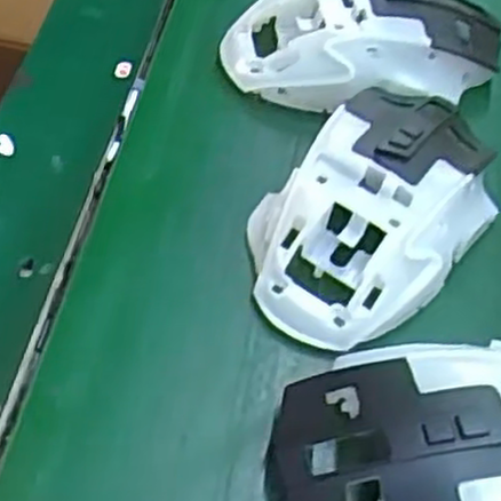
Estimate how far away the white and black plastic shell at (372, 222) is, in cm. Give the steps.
Edge pixels: (459, 113), (280, 332)
Physical size: about 10.1 cm
Size in the image = sqrt((459 - 280)^2 + (332 - 113)^2) = 283 px
Focal length: about 880 px
Distance from the camera = focal length * physical size / size in the image = 880 * 10.1 / 283 = 31.4 cm
